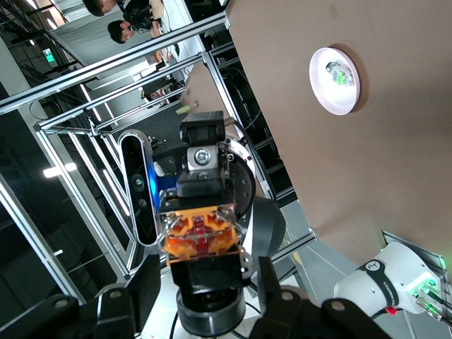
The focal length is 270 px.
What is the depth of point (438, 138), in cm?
53.3
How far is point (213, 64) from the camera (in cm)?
187.6
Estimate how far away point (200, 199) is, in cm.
15.7
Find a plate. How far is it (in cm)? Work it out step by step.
Location: (337, 98)
Endpoints: (328, 47), (341, 114)
Size in the image = √((341 - 328)² + (114 - 47)²) = 68 px
Real size ≈ 18.0 cm
Depth = focal length · real size / size in the image = 270 · 18.0 / 68 = 71.5 cm
